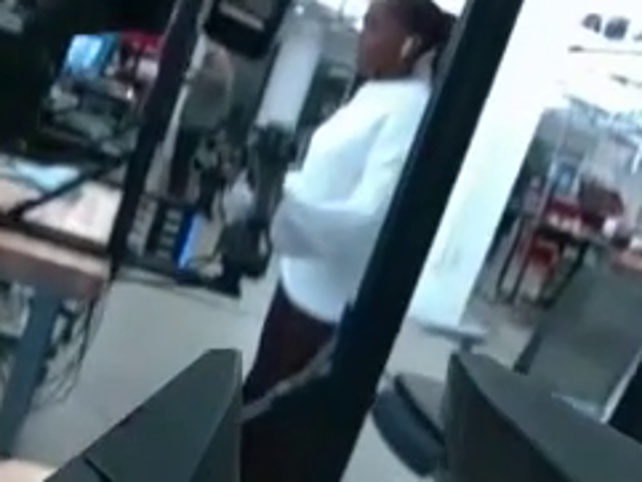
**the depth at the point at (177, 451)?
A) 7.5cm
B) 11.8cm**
A

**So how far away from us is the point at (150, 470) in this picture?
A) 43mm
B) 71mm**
B

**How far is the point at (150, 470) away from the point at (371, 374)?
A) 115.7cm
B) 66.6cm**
B

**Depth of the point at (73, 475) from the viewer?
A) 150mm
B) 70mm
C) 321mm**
B

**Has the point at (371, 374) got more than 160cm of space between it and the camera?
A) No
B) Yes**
A

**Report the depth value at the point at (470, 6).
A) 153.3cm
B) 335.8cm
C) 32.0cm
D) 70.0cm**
D

